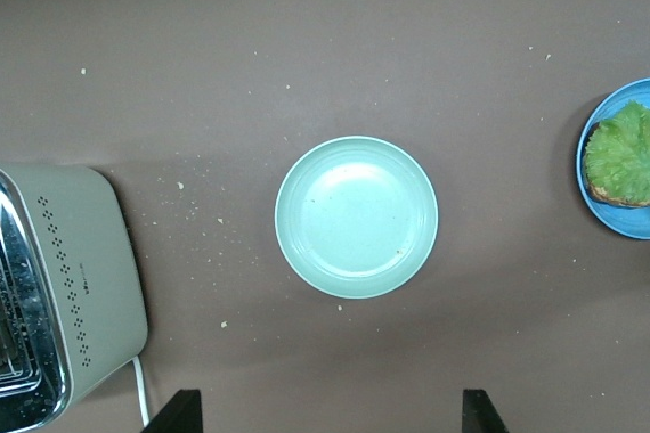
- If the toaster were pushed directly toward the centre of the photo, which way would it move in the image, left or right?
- right
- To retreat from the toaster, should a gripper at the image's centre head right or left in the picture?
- right
